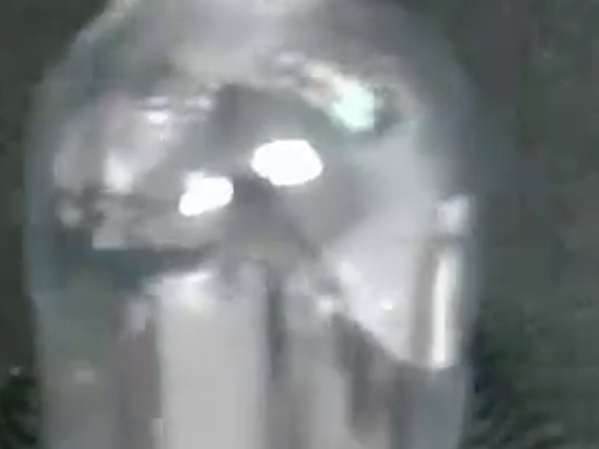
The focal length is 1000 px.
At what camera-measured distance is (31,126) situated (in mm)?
114

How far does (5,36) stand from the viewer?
112 mm

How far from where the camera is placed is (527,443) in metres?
0.104

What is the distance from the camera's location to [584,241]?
0.397ft

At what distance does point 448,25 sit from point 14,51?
4.9 cm

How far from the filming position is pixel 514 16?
111mm

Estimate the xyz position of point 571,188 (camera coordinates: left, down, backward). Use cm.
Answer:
(-3.2, -0.4, -11.9)

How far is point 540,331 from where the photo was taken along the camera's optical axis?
0.125 m

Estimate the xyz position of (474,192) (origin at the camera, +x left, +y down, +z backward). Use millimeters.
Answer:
(-21, -4, -118)

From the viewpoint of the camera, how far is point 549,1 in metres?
0.111

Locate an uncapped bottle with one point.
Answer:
(247, 135)

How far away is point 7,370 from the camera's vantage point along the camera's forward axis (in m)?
0.128
